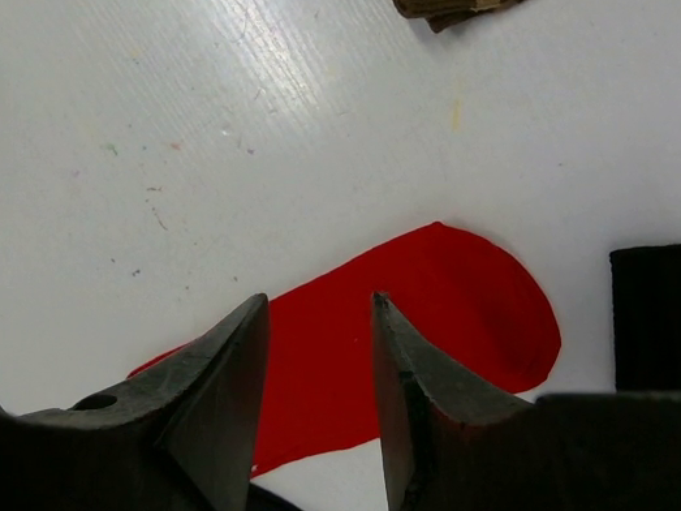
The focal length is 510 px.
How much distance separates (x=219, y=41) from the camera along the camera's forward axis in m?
0.227

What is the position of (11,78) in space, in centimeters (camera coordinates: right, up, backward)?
(-17.8, 9.5, -27.0)

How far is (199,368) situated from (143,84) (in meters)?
0.199

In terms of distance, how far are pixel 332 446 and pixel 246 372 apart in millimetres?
180

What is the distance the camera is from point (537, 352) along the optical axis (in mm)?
225

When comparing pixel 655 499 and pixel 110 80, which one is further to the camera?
pixel 110 80

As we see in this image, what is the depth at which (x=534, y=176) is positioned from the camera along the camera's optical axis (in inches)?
8.08

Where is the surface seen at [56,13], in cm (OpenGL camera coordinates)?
(-14.2, 12.0, -24.9)

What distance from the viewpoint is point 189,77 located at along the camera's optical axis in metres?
0.238

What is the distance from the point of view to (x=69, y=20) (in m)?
0.247

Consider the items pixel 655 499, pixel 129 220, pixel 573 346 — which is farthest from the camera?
pixel 129 220

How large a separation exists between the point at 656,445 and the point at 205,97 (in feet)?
0.783

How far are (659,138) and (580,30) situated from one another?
5.0 centimetres

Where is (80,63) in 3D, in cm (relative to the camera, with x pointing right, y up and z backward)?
(-13.2, 9.7, -25.4)

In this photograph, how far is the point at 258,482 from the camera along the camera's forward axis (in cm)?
30.8

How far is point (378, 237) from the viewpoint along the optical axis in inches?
9.22

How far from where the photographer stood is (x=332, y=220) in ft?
0.783

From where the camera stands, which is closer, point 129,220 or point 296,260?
point 296,260

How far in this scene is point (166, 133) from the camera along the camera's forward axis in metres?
0.251

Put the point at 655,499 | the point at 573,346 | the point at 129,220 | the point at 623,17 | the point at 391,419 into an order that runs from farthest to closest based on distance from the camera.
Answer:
the point at 129,220 → the point at 573,346 → the point at 623,17 → the point at 391,419 → the point at 655,499

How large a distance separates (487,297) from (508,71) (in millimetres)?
93

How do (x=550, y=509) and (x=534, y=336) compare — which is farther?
(x=534, y=336)

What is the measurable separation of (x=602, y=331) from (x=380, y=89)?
0.138 meters
